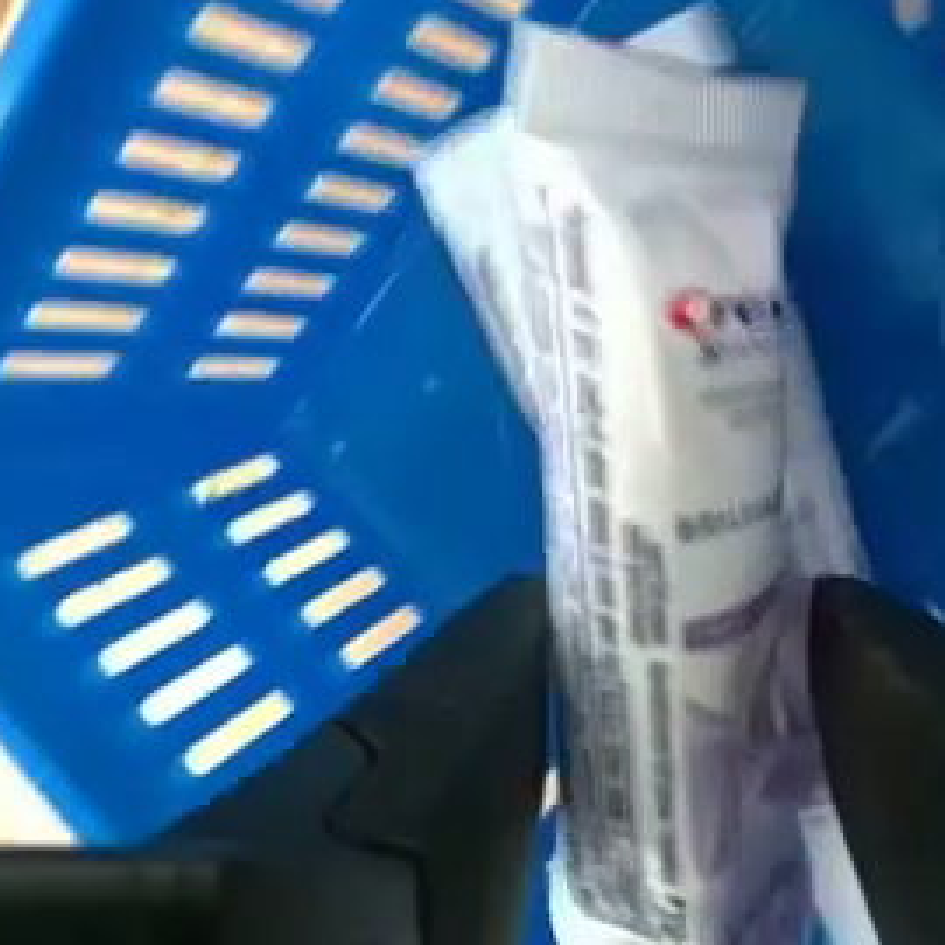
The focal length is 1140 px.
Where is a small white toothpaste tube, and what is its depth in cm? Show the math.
Location: (656, 145)
Edges: (548, 540), (790, 537)
Size in the image = sqrt((790 - 548)^2 + (540 - 537)^2) = 242 px
True size: about 2.0 cm
Distance = focal length * true size / size in the image = 1140 * 2.0 / 242 = 9.4 cm
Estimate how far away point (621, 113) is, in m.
0.087
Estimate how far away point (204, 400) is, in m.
0.141
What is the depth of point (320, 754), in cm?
7.1
